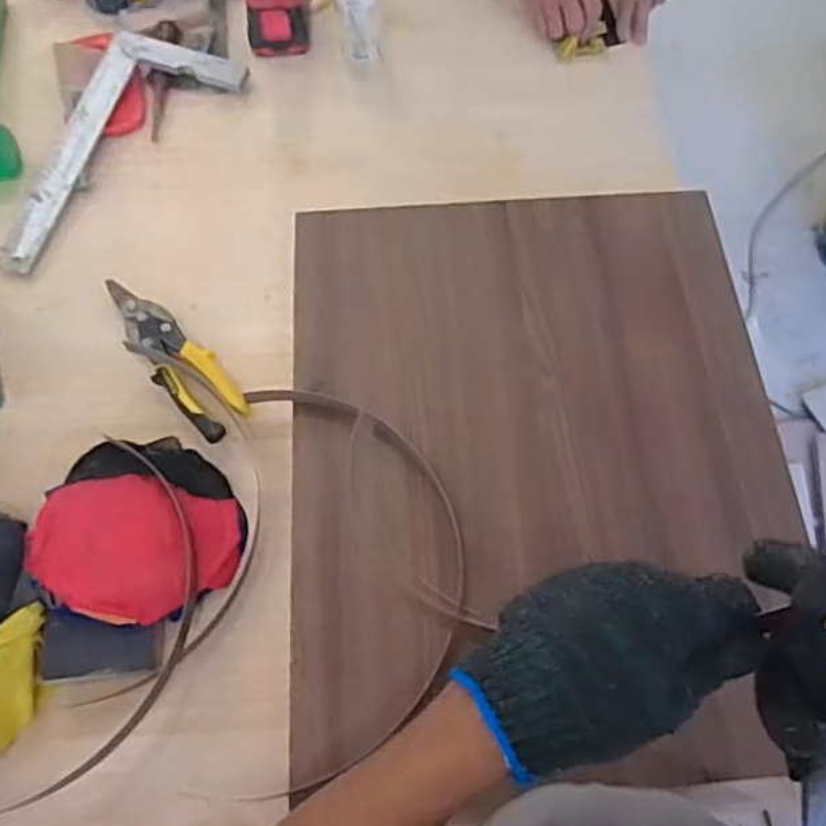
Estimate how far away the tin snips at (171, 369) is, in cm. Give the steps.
Endpoints: (110, 279), (230, 413)
Actual size ~ 18.1 cm
Size in the image = sqrt((230 - 110)**2 + (413 - 279)**2) = 180 px
Focal length ~ 750 px
Depth = focal length * actual size / size in the image = 750 * 18.1 / 180 = 75.4 cm
